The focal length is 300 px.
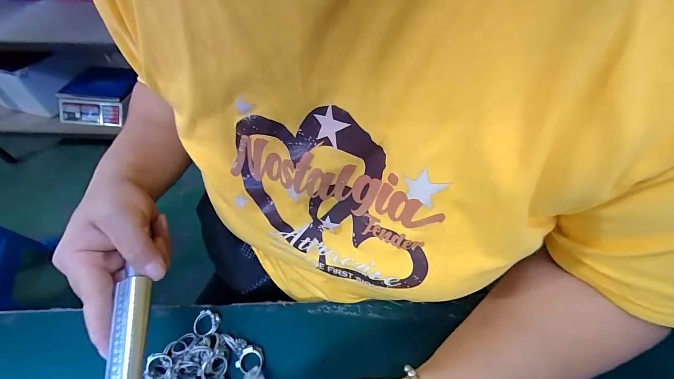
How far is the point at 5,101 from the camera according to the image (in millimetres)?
1052

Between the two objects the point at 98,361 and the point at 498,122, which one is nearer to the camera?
the point at 498,122

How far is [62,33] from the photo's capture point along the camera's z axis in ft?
3.272

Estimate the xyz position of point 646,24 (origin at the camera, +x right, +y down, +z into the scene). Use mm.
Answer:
(96, -51, 92)

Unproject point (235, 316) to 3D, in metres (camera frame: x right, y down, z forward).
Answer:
(-0.099, 0.122, 0.285)

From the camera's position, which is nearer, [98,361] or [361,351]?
[361,351]

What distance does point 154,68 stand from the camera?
7.92 inches

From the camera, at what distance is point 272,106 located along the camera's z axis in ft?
0.572

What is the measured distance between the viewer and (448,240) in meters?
0.168

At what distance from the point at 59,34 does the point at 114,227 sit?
1221 mm

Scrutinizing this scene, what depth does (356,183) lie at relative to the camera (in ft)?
0.596

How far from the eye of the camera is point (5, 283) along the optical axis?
816mm

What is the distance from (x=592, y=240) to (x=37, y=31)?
147.9 cm

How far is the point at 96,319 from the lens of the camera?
0.656 feet

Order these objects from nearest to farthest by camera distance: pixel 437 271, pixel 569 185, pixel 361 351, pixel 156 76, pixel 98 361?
pixel 569 185 < pixel 437 271 < pixel 156 76 < pixel 361 351 < pixel 98 361

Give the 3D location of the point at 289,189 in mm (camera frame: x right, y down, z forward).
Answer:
(-32, 0, 200)

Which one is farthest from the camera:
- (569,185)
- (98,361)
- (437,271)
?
(98,361)

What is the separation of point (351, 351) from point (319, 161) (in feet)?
0.583

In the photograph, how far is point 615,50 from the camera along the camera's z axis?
9.7 cm

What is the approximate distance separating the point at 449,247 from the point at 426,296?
0.182 ft

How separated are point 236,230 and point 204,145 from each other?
0.073 metres

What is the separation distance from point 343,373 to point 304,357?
3.7 centimetres

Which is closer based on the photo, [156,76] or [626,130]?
[626,130]
